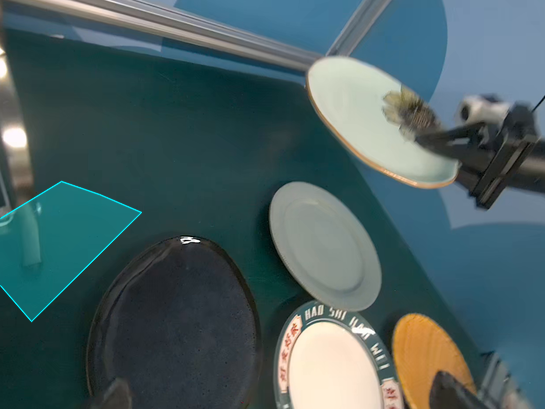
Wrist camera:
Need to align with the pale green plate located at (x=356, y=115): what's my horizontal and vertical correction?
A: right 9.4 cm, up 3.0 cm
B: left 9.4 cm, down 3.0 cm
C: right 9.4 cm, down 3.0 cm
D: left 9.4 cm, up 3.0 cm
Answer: A
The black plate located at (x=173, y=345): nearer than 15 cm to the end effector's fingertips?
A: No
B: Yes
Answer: A
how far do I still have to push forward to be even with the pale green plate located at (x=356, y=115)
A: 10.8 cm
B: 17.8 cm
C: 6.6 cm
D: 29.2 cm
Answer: D
